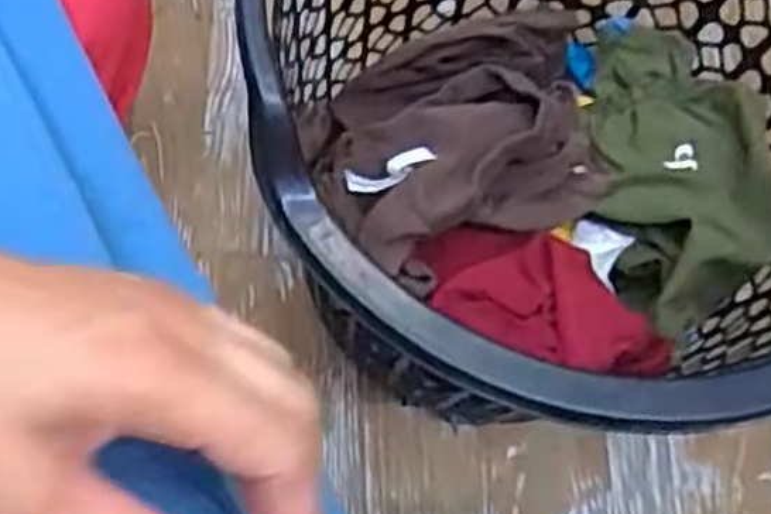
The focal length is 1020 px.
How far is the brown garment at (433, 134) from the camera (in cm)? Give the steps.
Edge pixels: (305, 156), (577, 27)
Physical size ≈ 22.9 cm
Size in pixels = √((577 - 305)² + (156 - 27)²) = 301 px
Distance from the camera = focal length · physical size / size in pixels = 1020 · 22.9 / 301 = 77.6 cm
